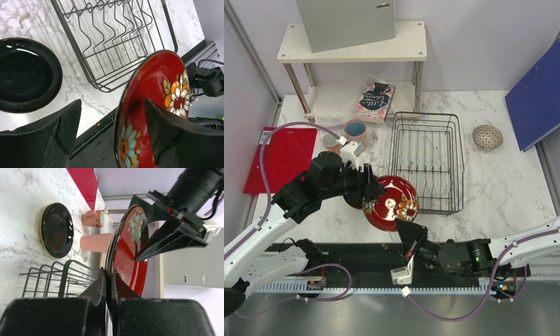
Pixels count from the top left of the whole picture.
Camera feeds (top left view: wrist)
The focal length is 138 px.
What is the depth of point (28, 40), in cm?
27.7
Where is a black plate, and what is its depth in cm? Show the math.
Pixel: (24, 75)
Edge pixels: (31, 39), (31, 111)
Apparent size = 111 - 39 = 72 px
Actual size: about 14.8 cm
Distance = focal length * actual size / apparent size = 138 * 14.8 / 72 = 28.4 cm
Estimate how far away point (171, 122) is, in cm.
8.1
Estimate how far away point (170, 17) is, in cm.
51.0
